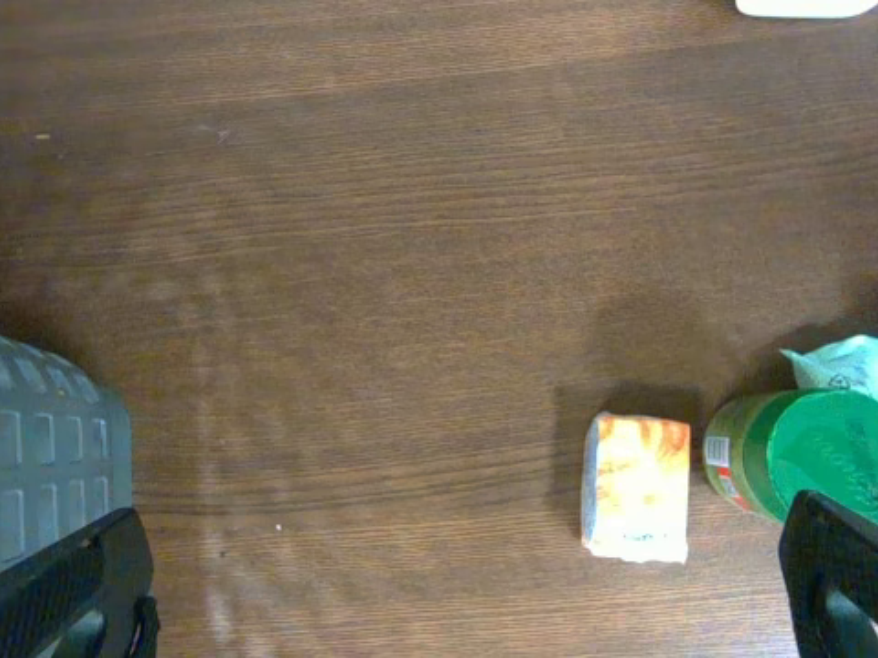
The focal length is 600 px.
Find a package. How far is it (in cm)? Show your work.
Location: (635, 492)
Endpoints: (633, 562), (637, 417)
Size in pixels = sqrt((637 - 633)^2 + (562 - 417)^2) = 145 px
Real size: about 7.6 cm
Distance from the camera = focal length * real size / size in pixels = 600 * 7.6 / 145 = 31.4 cm
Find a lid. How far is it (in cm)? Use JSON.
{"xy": [842, 456], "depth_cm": 26.2}
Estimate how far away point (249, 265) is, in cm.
38.1
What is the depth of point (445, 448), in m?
0.356
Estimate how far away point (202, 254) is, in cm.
38.4
